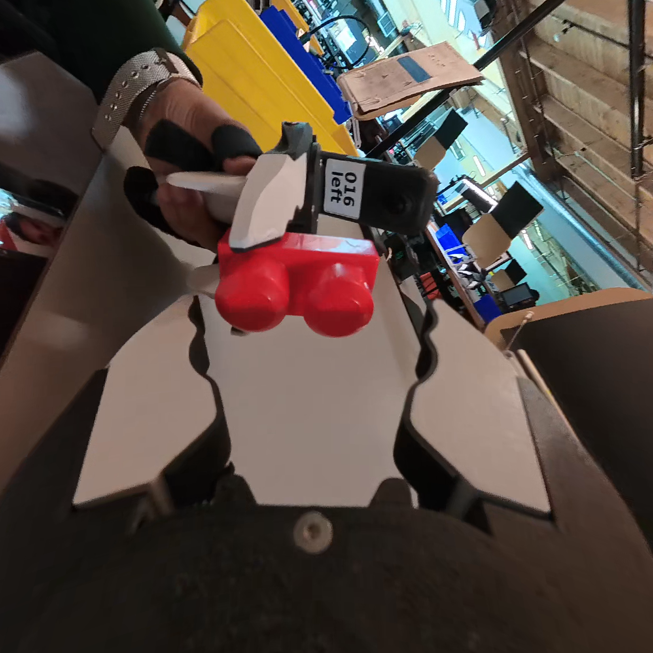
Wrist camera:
Quick one: the point at (76, 110) or the point at (107, 200), which is farther out from the camera? Answer: The point at (76, 110) is further away.
I'm wondering how far the point at (23, 207) is from the point at (107, 200). Answer: Around 0.051 m.
distance camera the point at (475, 10) Answer: That's 4.513 m.
The point at (346, 500) — depth? Answer: Approximately 0.273 m.
